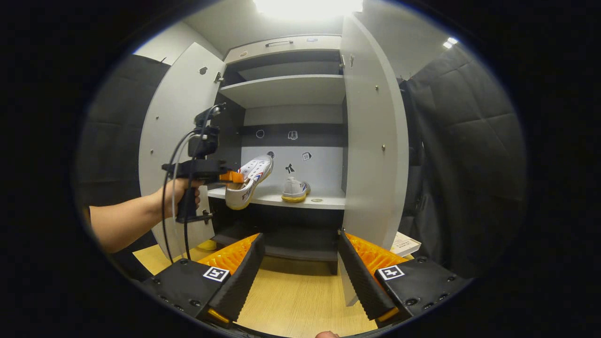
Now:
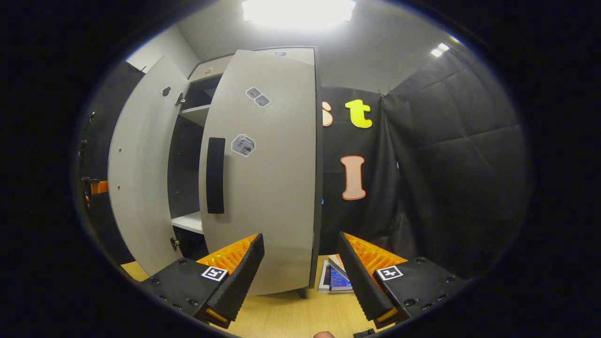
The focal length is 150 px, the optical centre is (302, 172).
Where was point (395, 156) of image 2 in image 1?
[420, 136]
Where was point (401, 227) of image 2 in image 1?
[426, 207]
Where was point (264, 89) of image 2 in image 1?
moved
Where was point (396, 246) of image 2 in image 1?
[421, 227]
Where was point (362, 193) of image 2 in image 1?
hidden
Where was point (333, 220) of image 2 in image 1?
hidden
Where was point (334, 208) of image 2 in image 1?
hidden
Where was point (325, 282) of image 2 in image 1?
hidden
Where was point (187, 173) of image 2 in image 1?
[225, 147]
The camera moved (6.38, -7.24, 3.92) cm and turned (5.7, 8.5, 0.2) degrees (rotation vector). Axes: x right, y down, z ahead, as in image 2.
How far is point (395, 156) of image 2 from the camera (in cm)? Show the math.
In image 1: (420, 136)
Lens distortion: too large to triangulate
Estimated depth ≈ 87.0 cm
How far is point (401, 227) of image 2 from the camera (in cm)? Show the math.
In image 1: (426, 207)
Lens distortion: too large to triangulate
Estimated depth ≈ 77.1 cm
